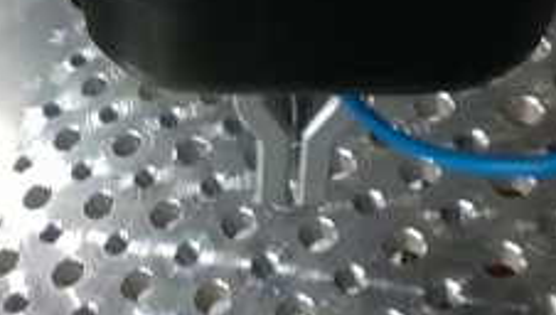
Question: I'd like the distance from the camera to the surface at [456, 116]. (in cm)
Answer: 18.2 cm, roughly.

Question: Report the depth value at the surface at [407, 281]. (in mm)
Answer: Maybe 163 mm.

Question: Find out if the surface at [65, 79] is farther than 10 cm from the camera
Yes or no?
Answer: yes

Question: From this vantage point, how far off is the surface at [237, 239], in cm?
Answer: 17.8 cm.

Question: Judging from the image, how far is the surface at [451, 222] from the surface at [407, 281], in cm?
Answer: 1.7 cm or so.

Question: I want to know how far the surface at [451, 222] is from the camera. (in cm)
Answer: I'd estimate 16.8 cm.

